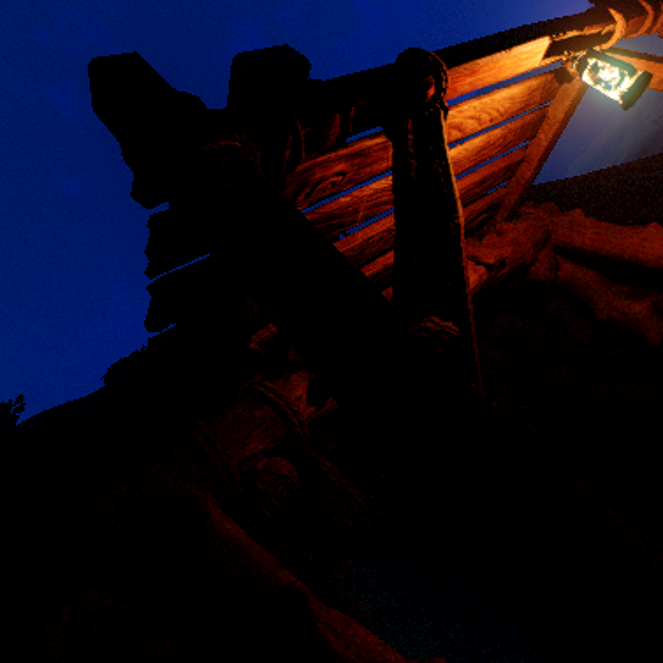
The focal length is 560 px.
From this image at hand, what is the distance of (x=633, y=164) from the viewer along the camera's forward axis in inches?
352

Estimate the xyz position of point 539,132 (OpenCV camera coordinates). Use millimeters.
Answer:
(1961, -1899, 5091)

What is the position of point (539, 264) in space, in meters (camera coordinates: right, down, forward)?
(2.15, -0.74, 5.80)

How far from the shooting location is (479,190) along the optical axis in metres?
4.97

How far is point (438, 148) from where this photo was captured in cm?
237

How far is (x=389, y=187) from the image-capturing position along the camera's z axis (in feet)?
11.8

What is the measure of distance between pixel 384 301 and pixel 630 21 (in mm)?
3838

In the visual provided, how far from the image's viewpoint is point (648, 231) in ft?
17.7

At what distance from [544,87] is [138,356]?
6.64 metres

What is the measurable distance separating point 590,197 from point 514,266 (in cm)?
360

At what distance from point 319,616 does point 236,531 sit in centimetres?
65

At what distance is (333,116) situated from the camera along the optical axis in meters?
2.05

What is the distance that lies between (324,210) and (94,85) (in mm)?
1547

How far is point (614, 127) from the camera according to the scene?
67.8 meters

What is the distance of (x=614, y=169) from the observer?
8916 mm

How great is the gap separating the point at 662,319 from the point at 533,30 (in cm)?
379

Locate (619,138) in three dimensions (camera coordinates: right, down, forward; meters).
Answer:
(31.54, -21.44, 59.17)

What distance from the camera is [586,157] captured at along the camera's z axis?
7622 centimetres
